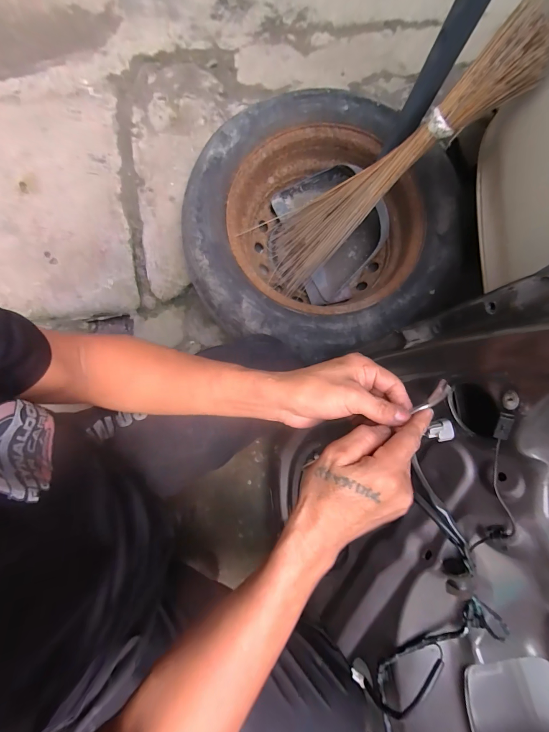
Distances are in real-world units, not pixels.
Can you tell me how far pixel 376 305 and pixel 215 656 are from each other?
0.570 meters

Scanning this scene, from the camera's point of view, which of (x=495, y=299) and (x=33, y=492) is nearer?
(x=33, y=492)

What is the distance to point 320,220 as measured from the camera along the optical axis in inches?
23.34

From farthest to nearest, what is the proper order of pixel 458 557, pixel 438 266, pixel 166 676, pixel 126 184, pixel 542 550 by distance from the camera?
pixel 126 184 > pixel 438 266 > pixel 458 557 > pixel 542 550 > pixel 166 676

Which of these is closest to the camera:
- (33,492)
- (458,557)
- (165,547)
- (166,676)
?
(33,492)

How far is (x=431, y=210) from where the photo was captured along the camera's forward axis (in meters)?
0.654

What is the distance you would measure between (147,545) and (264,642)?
0.264 metres

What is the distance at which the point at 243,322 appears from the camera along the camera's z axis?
0.604 m

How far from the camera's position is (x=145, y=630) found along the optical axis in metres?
0.410

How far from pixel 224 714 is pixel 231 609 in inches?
2.53

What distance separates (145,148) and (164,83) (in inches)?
7.04

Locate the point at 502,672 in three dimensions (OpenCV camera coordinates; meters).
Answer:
(0.247, 0.332, 0.332)

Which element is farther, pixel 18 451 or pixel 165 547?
pixel 165 547

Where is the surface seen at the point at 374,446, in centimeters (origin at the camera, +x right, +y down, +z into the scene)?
(8.8, 7.1, 27.3)

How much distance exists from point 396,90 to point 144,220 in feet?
2.680

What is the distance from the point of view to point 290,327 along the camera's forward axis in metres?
0.599

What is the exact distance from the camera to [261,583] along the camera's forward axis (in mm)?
265

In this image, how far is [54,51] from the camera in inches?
36.13

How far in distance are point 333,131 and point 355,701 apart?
0.972 meters

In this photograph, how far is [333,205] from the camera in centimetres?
55.9

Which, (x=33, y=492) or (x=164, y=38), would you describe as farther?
(x=164, y=38)

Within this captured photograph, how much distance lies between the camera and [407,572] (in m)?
0.367

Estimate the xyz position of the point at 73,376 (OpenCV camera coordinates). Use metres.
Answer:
(-0.207, 0.010, 0.328)
